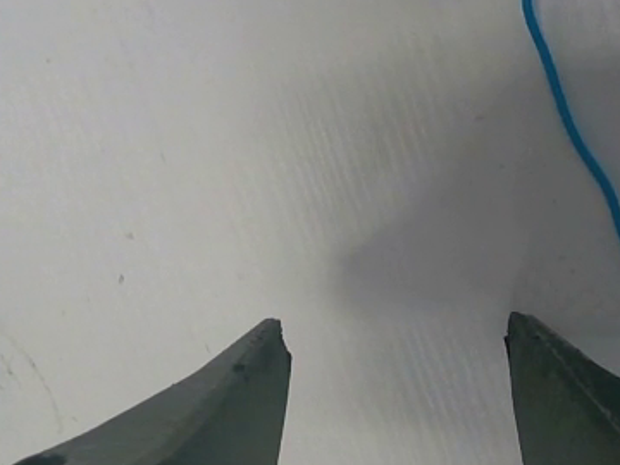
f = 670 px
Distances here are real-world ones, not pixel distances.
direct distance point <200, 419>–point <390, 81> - 8.6 cm.
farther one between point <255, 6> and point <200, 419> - Point <255, 6>.
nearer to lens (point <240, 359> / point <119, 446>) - Point <119, 446>.
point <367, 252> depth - 16.4 cm.
